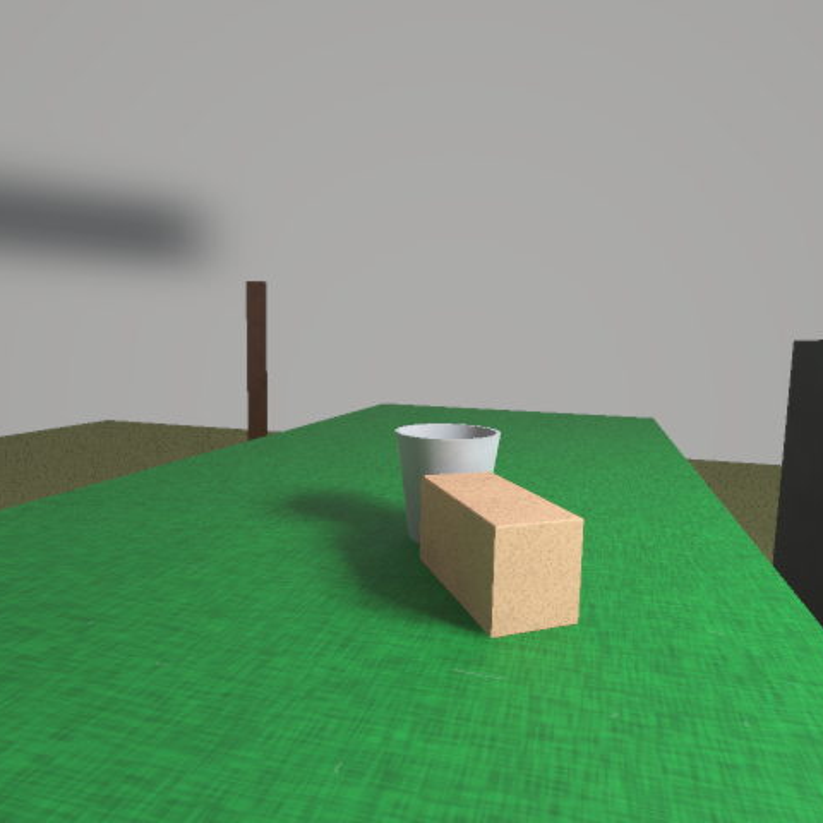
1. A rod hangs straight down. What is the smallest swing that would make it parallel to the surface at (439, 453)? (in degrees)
8 degrees
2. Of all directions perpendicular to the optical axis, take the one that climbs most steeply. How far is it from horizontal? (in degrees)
83 degrees
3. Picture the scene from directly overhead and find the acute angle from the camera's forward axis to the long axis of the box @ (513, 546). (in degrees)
17 degrees
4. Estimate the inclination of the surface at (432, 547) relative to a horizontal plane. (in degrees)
90 degrees
